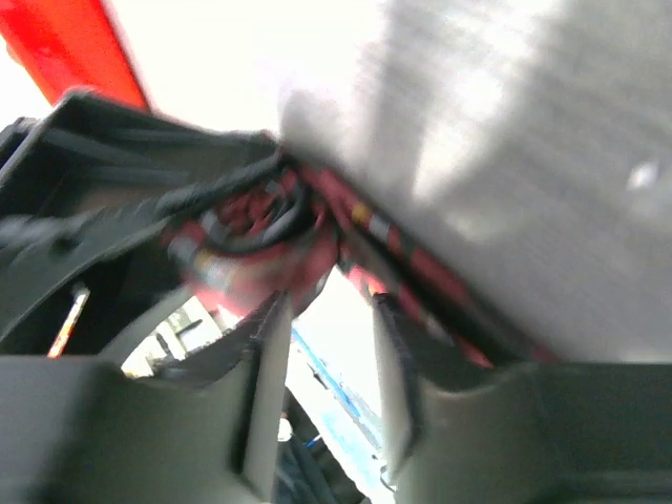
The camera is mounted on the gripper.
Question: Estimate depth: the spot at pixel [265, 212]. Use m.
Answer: Around 0.15 m.

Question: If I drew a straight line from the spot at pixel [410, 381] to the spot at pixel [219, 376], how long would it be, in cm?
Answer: approx 3 cm

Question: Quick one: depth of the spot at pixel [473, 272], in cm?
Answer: Roughly 11 cm.

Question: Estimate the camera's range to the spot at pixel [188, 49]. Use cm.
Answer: It's 21 cm away.

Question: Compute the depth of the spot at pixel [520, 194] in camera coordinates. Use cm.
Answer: Estimated at 9 cm.

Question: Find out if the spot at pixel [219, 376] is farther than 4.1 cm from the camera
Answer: Yes.

